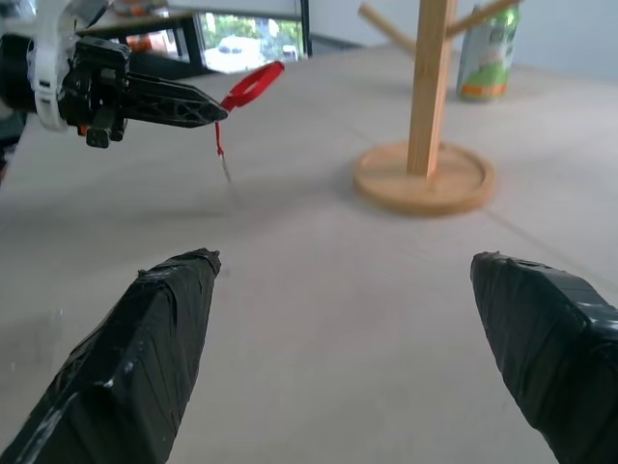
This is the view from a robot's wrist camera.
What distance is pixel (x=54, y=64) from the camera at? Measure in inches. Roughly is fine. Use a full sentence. In camera coordinates, pixel (x=54, y=64) has a depth of 9in.
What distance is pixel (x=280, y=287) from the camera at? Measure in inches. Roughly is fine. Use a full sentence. In camera coordinates, pixel (x=280, y=287) has a depth of 10in.
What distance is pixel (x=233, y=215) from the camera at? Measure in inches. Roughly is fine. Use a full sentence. In camera coordinates, pixel (x=233, y=215) has a depth of 13in.
